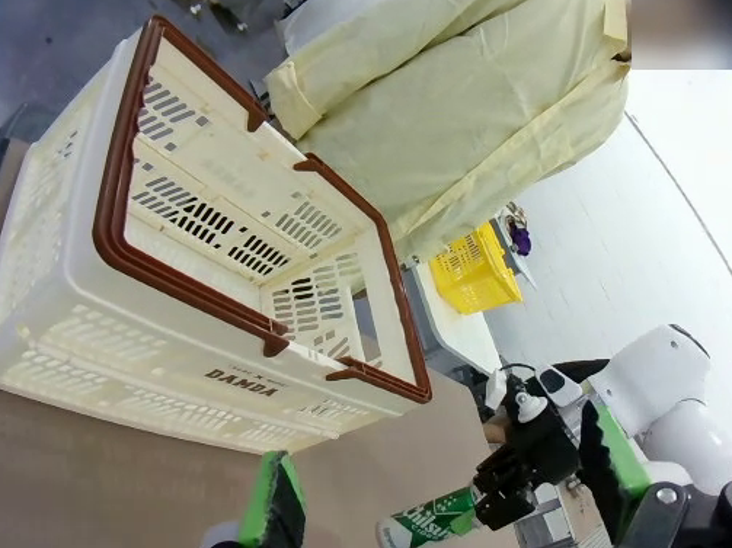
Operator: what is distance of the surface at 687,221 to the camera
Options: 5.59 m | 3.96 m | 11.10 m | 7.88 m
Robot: 3.96 m
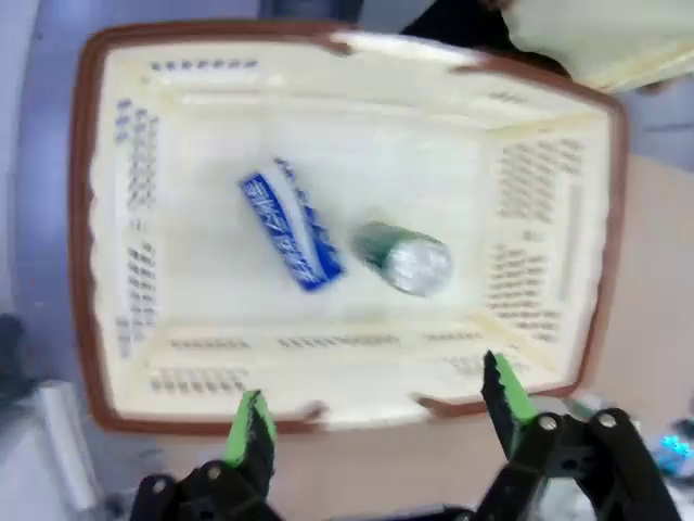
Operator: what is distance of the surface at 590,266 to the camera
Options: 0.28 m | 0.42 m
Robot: 0.28 m
